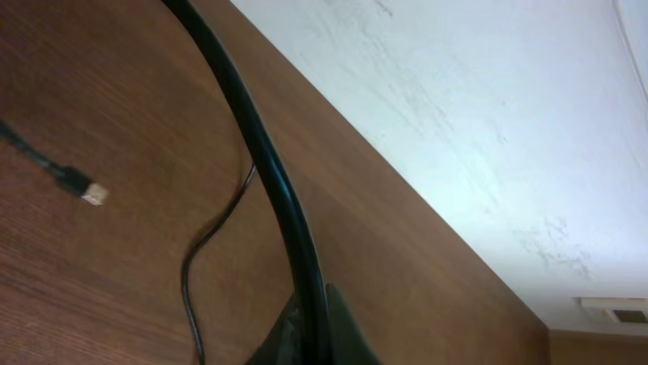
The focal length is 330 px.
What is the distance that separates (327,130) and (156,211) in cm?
29.4

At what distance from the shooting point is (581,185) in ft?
1.740

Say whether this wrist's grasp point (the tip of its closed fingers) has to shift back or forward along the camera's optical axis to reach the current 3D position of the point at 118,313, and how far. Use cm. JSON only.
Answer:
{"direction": "forward", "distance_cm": 19.8}

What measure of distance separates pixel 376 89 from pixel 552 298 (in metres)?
0.768

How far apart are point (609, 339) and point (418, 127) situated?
2.972ft

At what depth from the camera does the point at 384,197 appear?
0.599 meters

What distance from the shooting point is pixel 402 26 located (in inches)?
16.56

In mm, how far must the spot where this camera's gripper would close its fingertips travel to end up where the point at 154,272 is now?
285

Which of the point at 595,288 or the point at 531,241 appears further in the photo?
the point at 595,288

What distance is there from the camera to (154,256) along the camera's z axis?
1.063 feet

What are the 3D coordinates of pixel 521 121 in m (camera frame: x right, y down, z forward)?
(0.286, -0.090, 0.473)

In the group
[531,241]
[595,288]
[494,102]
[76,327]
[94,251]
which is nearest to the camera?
[76,327]

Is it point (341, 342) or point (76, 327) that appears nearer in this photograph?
point (341, 342)

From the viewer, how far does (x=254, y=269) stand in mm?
394

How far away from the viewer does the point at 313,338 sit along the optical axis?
0.208 feet

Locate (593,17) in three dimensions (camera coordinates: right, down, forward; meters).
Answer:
(0.288, -0.177, 0.348)

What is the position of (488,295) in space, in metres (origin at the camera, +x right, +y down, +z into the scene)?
(0.395, 0.270, 0.787)

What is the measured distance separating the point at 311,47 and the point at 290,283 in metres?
0.337

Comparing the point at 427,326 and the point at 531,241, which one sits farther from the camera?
the point at 531,241

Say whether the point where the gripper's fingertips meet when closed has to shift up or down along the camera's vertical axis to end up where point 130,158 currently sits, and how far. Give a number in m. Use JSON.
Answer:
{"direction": "up", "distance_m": 0.059}

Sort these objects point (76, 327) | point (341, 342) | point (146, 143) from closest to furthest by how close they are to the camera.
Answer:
1. point (341, 342)
2. point (76, 327)
3. point (146, 143)

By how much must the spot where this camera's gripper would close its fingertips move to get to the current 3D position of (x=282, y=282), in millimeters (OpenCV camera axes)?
(-52, 91, 321)

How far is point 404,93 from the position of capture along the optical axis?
500 millimetres

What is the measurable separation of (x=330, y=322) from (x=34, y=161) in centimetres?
33.1

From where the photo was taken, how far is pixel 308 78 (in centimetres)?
53.5

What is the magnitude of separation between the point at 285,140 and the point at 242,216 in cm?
13.3

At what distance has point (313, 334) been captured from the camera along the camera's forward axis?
0.213 feet
